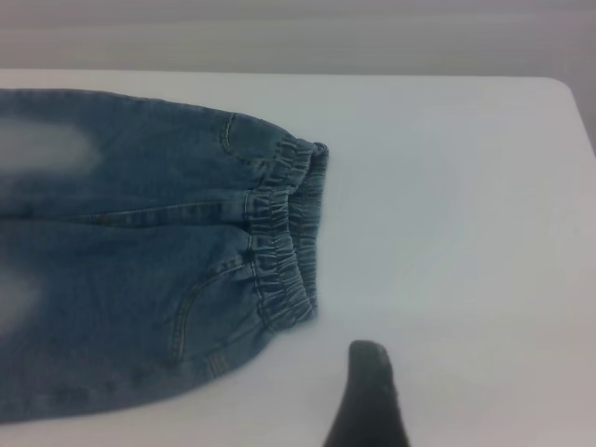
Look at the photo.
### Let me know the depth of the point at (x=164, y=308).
19.7 inches

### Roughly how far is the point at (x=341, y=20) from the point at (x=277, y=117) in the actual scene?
6.4 inches

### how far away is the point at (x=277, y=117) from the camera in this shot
26.5 inches

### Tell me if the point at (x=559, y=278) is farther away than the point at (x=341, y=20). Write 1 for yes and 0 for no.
0

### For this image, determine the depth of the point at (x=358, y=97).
27.3 inches

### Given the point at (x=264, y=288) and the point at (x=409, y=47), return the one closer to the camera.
the point at (x=264, y=288)

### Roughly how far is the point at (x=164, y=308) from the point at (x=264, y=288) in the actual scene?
3.5 inches

